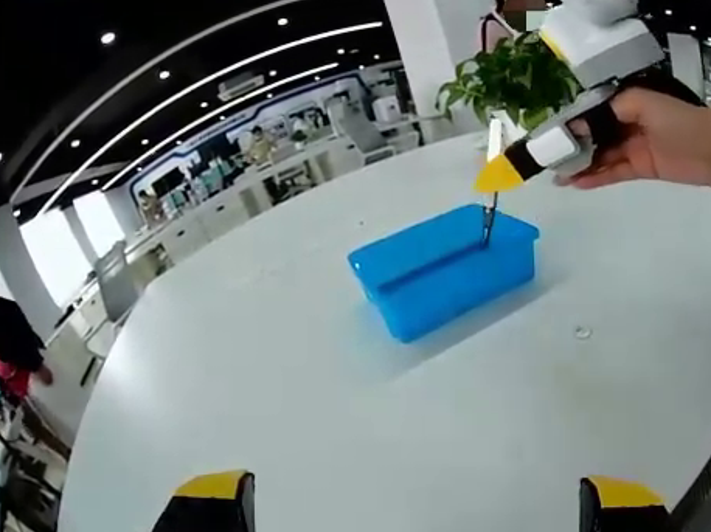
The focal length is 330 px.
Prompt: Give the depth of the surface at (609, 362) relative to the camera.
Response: Approximately 180 mm

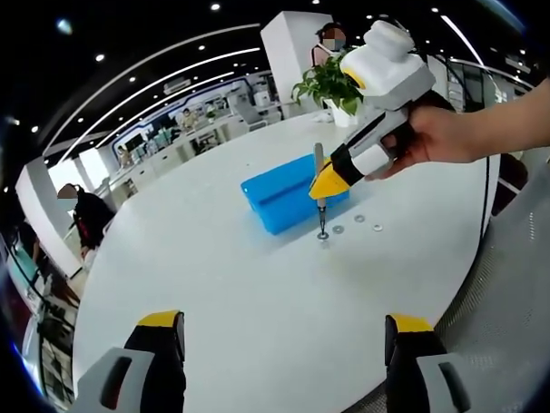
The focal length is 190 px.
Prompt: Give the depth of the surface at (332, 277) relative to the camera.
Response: Approximately 207 mm

